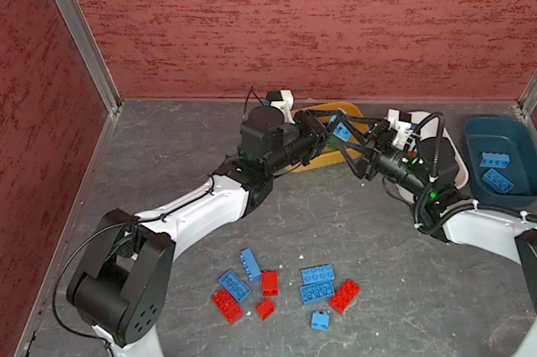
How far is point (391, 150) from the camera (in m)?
0.781
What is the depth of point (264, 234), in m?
0.980
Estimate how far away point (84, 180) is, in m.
1.137
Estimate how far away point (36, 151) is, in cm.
91.8
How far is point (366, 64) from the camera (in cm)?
116.5
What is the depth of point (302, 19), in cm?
105.1
